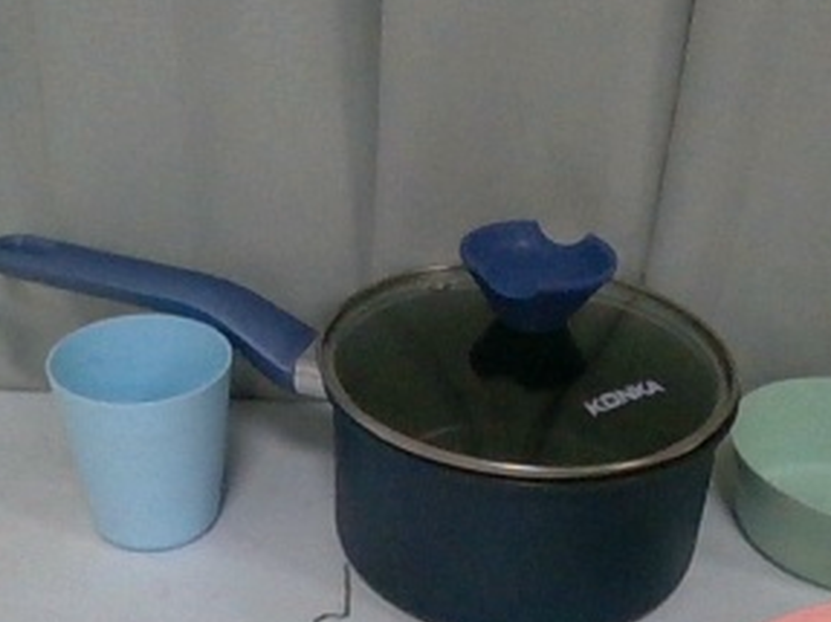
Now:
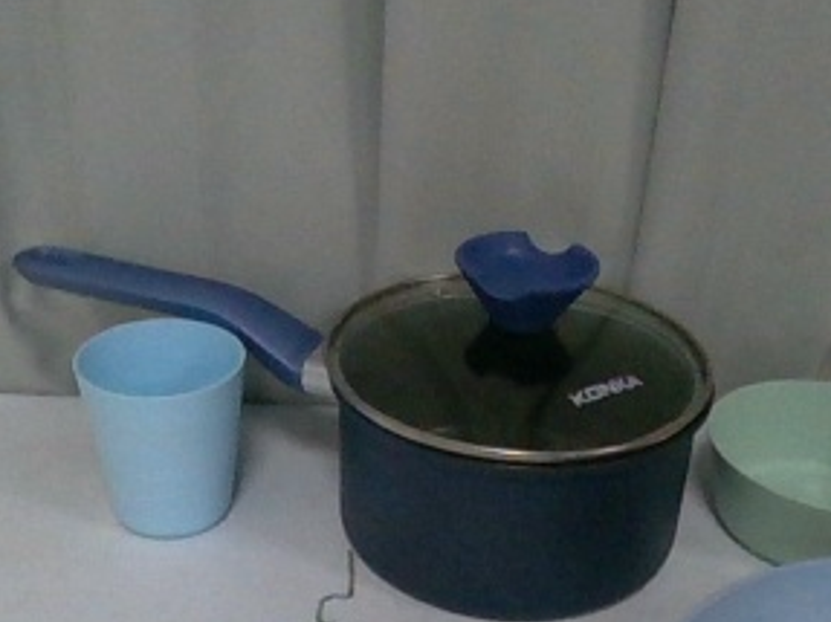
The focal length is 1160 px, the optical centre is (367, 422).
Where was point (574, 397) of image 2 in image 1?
[589, 405]
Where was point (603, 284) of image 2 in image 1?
[619, 276]
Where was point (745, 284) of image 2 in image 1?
[770, 276]
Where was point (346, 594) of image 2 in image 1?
[341, 613]
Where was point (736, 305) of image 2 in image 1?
[760, 297]
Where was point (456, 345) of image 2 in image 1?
[459, 345]
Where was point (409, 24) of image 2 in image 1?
out of view
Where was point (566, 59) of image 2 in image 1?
[580, 32]
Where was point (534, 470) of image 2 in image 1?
[544, 486]
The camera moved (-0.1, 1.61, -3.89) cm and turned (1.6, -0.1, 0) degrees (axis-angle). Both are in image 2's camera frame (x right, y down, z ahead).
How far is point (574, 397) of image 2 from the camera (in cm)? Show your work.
In image 1: (589, 405)
Lens distortion: small
Without the rotation = (589, 405) rotated by (-1.6, 0.1, 0) degrees = (591, 437)
Shift in y = 437 - 397 = 40 px
Pixels from centre = 437 - 422 = 15 px
Depth = (focal length * move down - pixels from centre * move ahead) / shift = (1160 * 1.61 - 15 * (-3.89)) / 40 = (1867.6 - (-58.35)) / 40 = 1925.95 / 40 = 48.1 cm
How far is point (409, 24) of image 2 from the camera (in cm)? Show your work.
In image 1: out of view, so can't triangulate
Depth: about 50.3 cm
